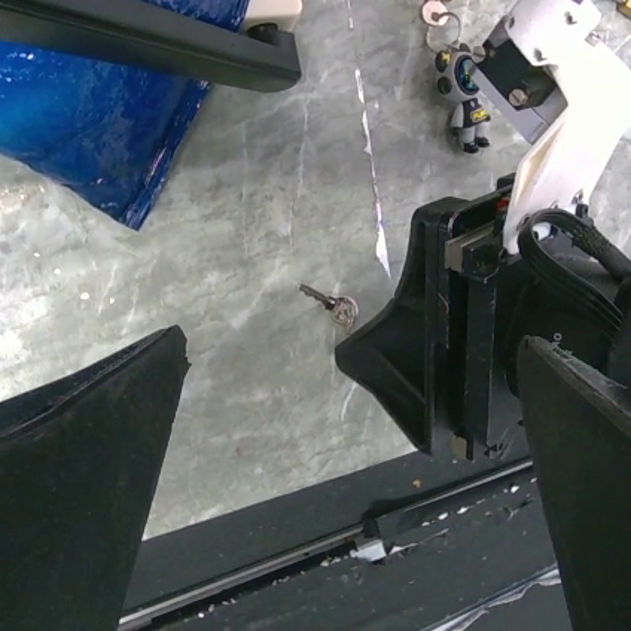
Input: To have a horizontal scan of the image reach the small silver key at pixel (341, 307) before the grey panda charm, should it begin at the right or left edge?
Output: left
Input: Sweeping your eyes across from the right edge, would the grey panda charm be seen before or after the midpoint?
Output: before
